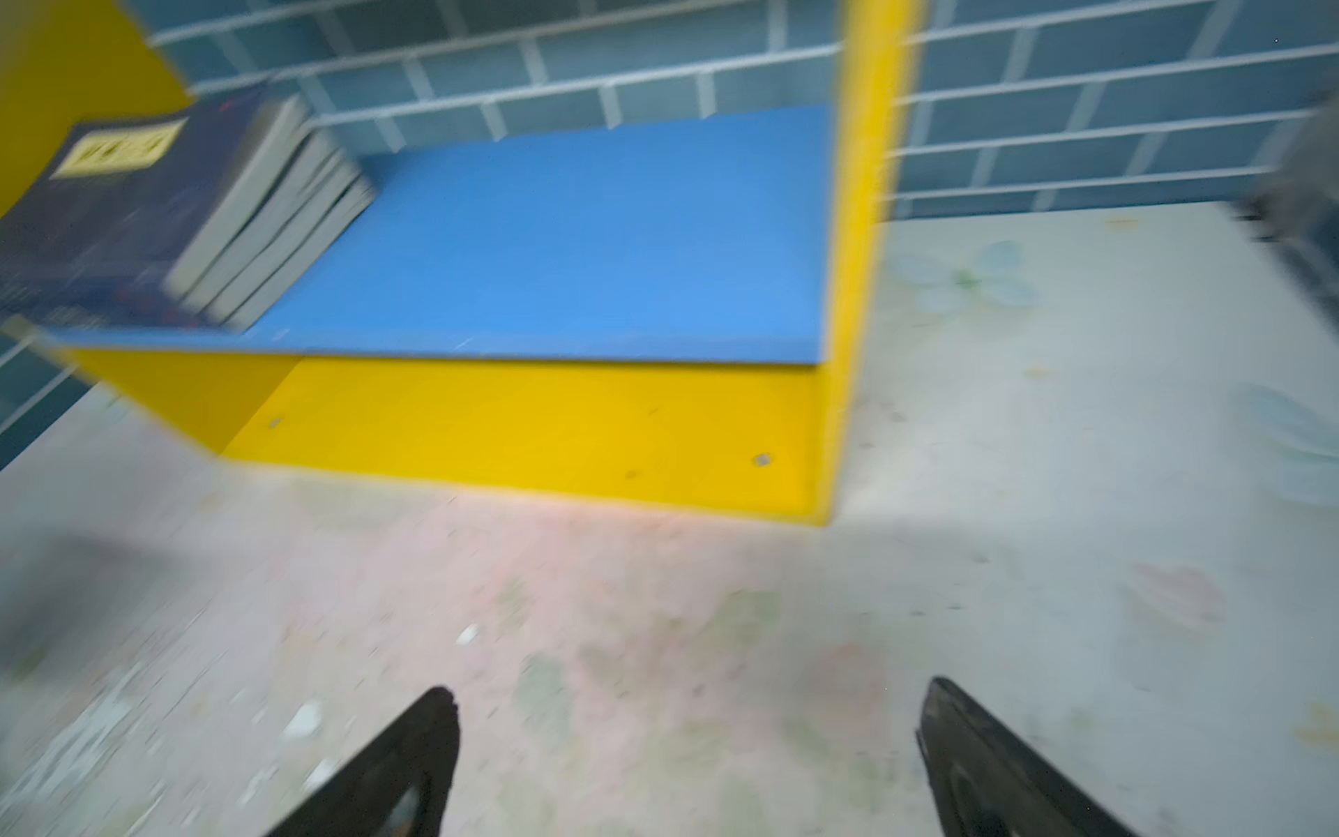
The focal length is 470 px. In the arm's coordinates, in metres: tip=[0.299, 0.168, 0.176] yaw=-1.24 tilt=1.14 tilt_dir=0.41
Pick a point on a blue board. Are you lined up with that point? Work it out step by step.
Blue board: pixel (639, 242)
Where the gripper would land, going straight down: (739, 782)
Gap right in the image ≈ -0.023 m
Gap up in the image ≈ 0.204 m
Image right, in the arm's axes = (cos(yaw), sin(yaw)) = (cos(-1.24), sin(-1.24)) = (0.325, -0.946)
Image up, in the arm's axes = (-sin(yaw), cos(yaw)) = (0.946, 0.325)
Move = gap right × image right + gap up × image up = -0.023 × (0.325, -0.946) + 0.204 × (0.946, 0.325) = (0.186, 0.088) m
Goal = tip + move = (0.299, 0.168) + (0.186, 0.088) = (0.485, 0.256) m
Length of the move = √(0.186² + 0.088²) = 0.206 m
Lined up (within 0.02 m)? 0.206 ≥ 0.02, so no
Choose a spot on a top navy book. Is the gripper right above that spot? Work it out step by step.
Top navy book: pixel (118, 207)
Where the gripper would land, going straight down: (739, 782)
Gap right in the image ≈ -0.310 m
Gap up in the image ≈ 0.241 m
Image right, in the arm's axes = (cos(yaw), sin(yaw)) = (cos(-1.24), sin(-1.24)) = (0.325, -0.946)
Image up, in the arm's axes = (-sin(yaw), cos(yaw)) = (0.946, 0.325)
Move = gap right × image right + gap up × image up = -0.310 × (0.325, -0.946) + 0.241 × (0.946, 0.325) = (0.127, 0.372) m
Goal = tip + move = (0.299, 0.168) + (0.127, 0.372) = (0.426, 0.540) m
Length of the move = √(0.127² + 0.372²) = 0.393 m
Lined up (within 0.02 m)? 0.393 ≥ 0.02, so no
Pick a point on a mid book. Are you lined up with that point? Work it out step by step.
Mid book: pixel (174, 219)
Where the gripper would land, going straight down: (739, 782)
Gap right in the image ≈ -0.253 m
Gap up in the image ≈ 0.213 m
Image right, in the arm's axes = (cos(yaw), sin(yaw)) = (cos(-1.24), sin(-1.24)) = (0.325, -0.946)
Image up, in the arm's axes = (-sin(yaw), cos(yaw)) = (0.946, 0.325)
Move = gap right × image right + gap up × image up = -0.253 × (0.325, -0.946) + 0.213 × (0.946, 0.325) = (0.119, 0.309) m
Goal = tip + move = (0.299, 0.168) + (0.119, 0.309) = (0.418, 0.477) m
Length of the move = √(0.119² + 0.309²) = 0.331 m
Lined up (within 0.02 m)? 0.331 ≥ 0.02, so no
